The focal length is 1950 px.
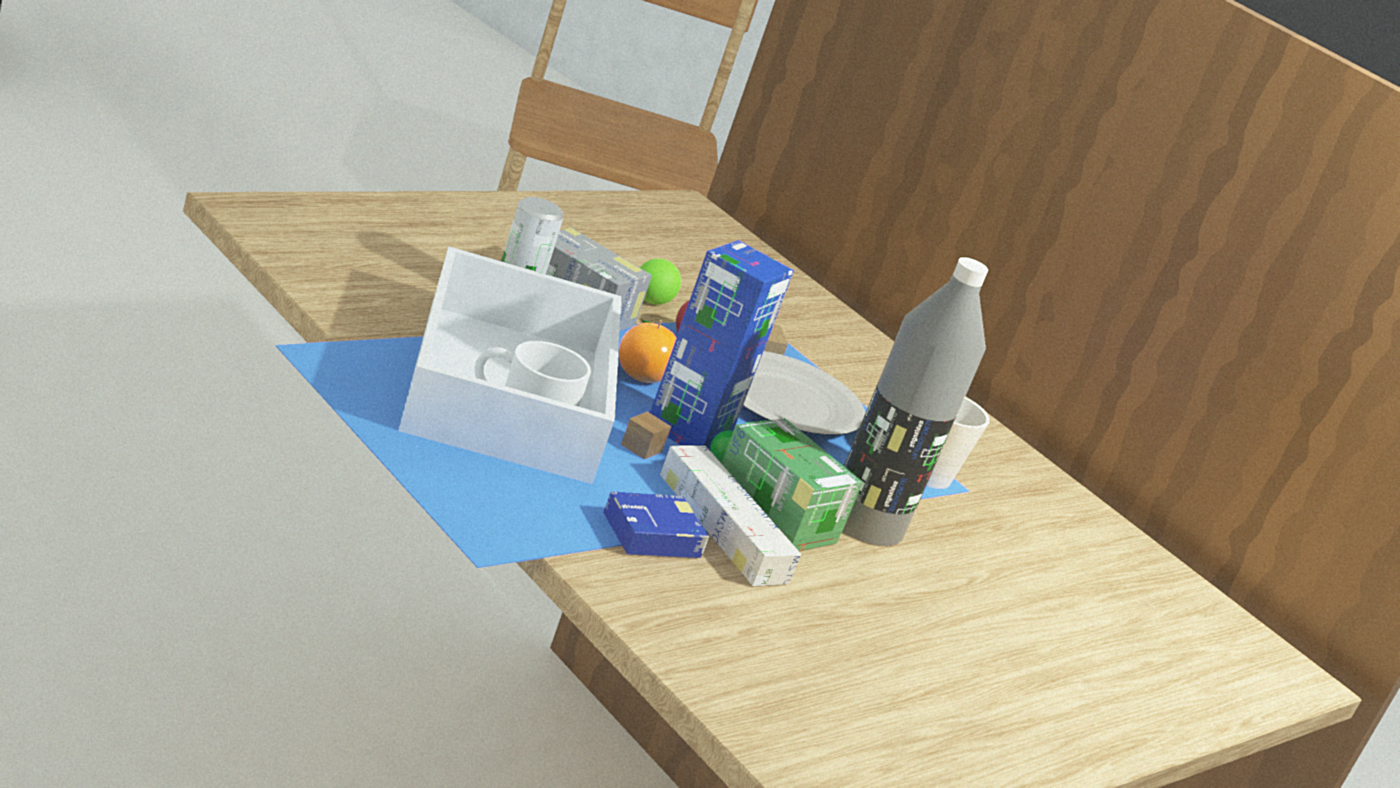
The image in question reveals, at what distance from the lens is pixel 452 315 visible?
2.19 m

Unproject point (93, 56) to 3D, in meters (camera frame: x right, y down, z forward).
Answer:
(-1.476, -0.822, 4.751)

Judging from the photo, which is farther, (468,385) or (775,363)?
(775,363)

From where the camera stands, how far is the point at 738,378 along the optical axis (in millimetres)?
2066

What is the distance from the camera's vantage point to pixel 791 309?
8.276 ft

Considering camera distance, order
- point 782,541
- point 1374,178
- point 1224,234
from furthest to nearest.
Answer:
point 1224,234, point 1374,178, point 782,541

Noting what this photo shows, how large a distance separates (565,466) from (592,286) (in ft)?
1.19

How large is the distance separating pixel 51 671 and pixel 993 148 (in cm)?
149.3

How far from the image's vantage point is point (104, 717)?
270.5 cm

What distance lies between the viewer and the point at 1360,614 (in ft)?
6.95

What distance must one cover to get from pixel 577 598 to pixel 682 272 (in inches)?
32.20

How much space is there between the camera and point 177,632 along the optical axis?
2.92 metres

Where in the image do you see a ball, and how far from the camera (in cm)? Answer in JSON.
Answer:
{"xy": [661, 281], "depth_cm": 236.3}

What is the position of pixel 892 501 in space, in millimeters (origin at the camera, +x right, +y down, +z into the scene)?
(199, 111, 2014)

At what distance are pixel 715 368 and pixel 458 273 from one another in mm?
329

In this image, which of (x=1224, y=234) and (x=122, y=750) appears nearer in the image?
(x=1224, y=234)

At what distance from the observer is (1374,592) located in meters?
2.10

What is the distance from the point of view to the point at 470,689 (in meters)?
3.02
